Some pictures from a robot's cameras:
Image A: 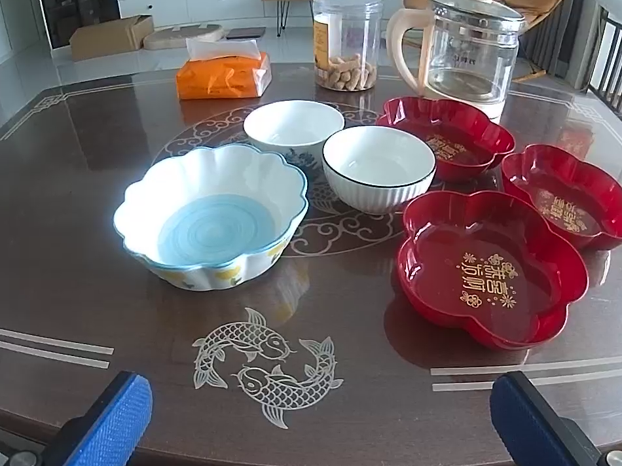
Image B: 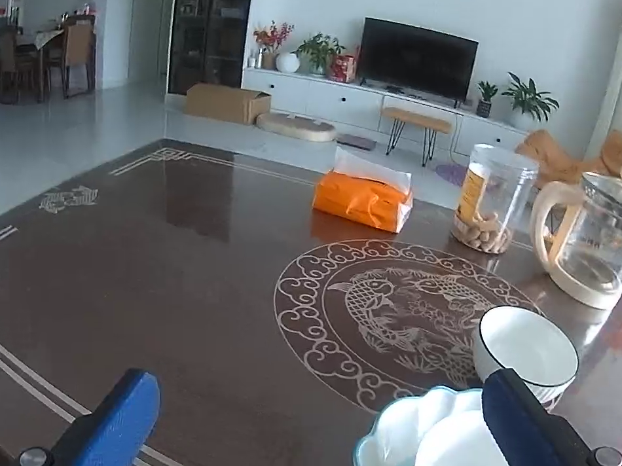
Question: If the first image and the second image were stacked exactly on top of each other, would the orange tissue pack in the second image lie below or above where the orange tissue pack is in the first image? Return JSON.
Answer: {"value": "below"}

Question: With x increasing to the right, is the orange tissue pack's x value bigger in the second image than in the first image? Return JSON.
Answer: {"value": "yes"}

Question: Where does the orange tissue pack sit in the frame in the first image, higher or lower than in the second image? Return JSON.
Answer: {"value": "higher"}

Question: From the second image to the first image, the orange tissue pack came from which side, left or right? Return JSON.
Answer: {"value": "right"}

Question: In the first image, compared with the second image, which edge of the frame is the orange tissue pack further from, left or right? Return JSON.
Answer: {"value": "right"}

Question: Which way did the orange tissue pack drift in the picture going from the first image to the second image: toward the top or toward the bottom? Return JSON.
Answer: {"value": "toward the bottom"}

